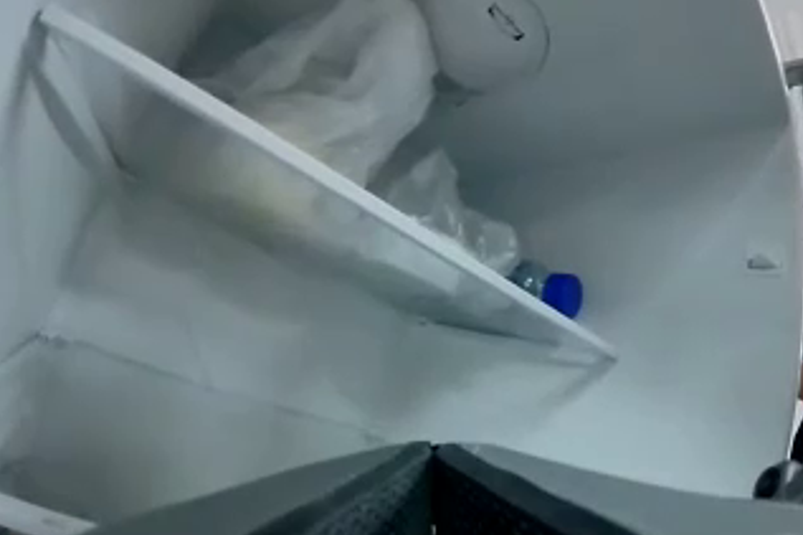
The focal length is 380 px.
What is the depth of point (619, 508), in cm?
6.7
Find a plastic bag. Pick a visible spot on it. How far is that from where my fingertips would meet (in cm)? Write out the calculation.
Where the fingertips would meet: pixel (460, 441), depth ≈ 11.0 cm
Plastic bag: pixel (426, 193), depth ≈ 29.4 cm
Forward = object depth - fingertip depth = 29.4 - 11.0 = 18.4 cm
Right of the fingertips ≈ -1.4 cm
Down from the fingertips ≈ -10.9 cm
Total distance = √(forward² + right² + down²) = √(18.4² + (-1.4)² + (-10.9)²) = 21.4 cm
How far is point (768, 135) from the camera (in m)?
0.268
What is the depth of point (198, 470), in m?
0.345
